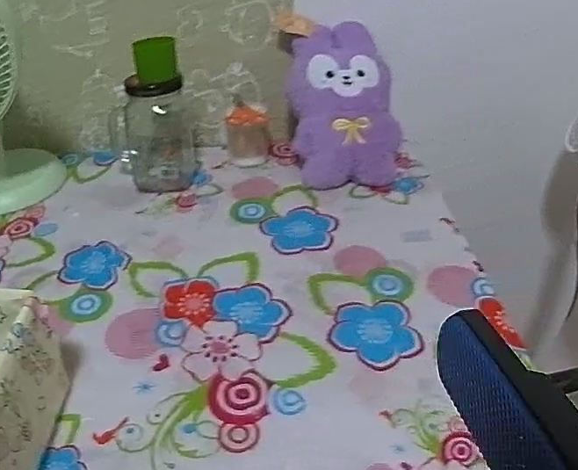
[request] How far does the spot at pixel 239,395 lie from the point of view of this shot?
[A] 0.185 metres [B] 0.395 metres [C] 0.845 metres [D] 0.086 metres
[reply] B
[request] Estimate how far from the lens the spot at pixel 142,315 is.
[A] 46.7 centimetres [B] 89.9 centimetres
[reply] A
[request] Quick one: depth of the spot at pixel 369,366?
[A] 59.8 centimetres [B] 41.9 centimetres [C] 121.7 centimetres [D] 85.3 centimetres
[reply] B
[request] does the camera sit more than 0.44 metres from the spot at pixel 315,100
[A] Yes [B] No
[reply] A
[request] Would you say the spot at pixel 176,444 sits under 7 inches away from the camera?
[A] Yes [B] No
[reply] B
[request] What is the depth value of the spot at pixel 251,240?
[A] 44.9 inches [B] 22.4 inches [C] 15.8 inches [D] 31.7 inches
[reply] B
